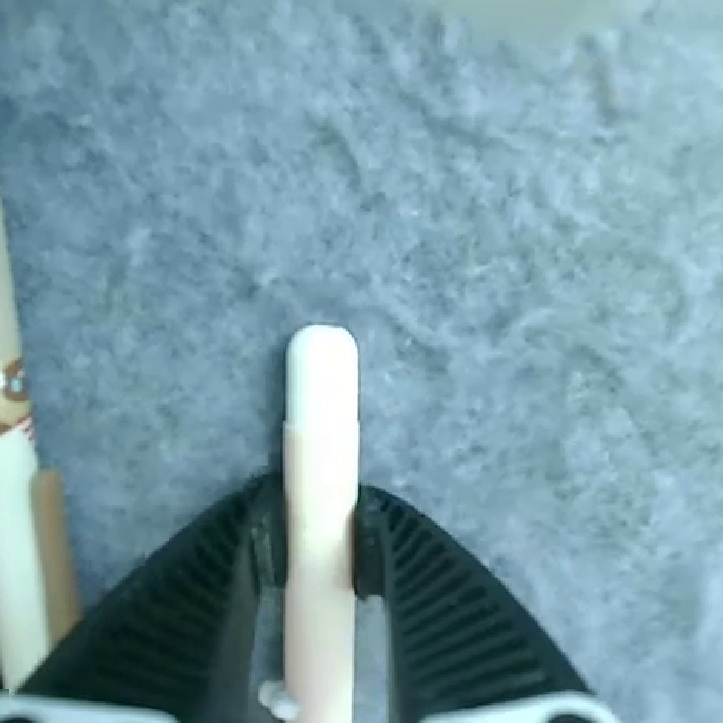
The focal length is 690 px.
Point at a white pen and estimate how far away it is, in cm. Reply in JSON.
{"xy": [319, 433], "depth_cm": 12.2}
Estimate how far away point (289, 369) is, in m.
0.12
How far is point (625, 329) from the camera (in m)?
0.13
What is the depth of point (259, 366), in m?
0.12
